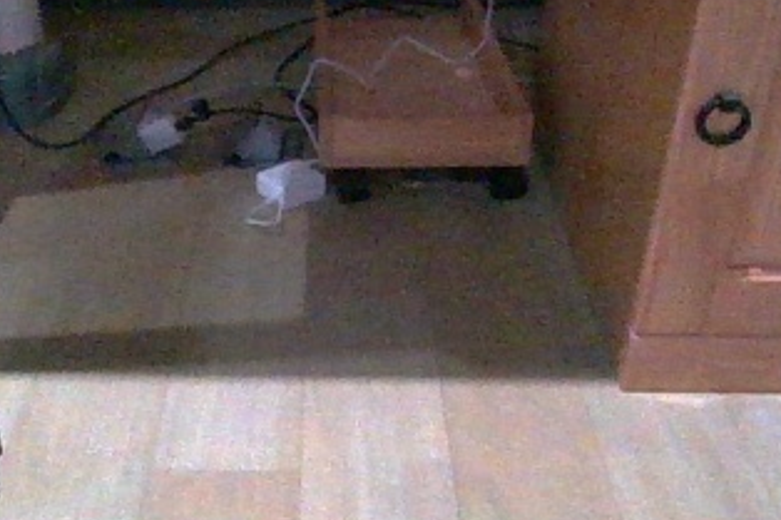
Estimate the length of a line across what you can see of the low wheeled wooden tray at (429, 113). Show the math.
Real span ≈ 25.1 cm
Edges: (316, 81), (513, 77)
Apparent span = √((513 − 316)² + (81 − 77)²) = 197 px
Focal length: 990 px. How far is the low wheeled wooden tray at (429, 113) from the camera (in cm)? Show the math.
Depth = focal length × real span / apparent span = 990 × 25.1 / 197 = 126.1 cm
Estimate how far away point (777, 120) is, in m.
0.776
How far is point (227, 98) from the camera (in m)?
1.421
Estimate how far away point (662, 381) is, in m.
0.902
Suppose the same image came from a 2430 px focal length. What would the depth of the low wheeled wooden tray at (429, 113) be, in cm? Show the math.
Depth = focal length × real span / apparent span = 2430 × 25.1 / 197 = 309.6 cm
